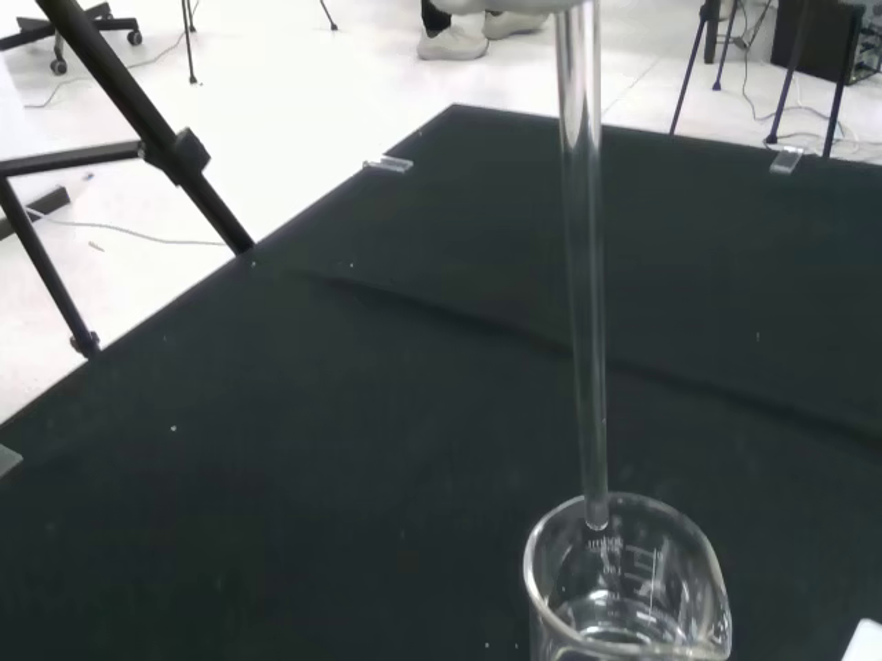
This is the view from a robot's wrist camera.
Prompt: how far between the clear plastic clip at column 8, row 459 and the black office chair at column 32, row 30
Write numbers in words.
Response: three thousand four hundred sixty-one millimetres

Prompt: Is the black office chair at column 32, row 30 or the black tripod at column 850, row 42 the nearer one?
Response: the black tripod

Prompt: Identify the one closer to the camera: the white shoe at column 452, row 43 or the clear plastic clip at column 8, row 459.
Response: the clear plastic clip

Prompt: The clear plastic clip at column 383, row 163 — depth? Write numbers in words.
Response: seven hundred ninety-nine millimetres

